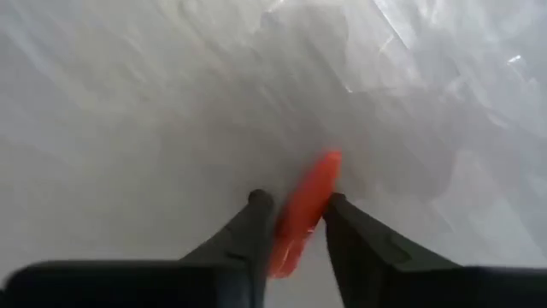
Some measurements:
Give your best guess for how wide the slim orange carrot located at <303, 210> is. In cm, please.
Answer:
Somewhere near 1.3 cm.
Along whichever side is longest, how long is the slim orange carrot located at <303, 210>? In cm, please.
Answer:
It's about 5.3 cm long.
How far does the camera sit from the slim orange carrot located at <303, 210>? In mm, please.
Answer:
Roughly 97 mm from the viewpoint.
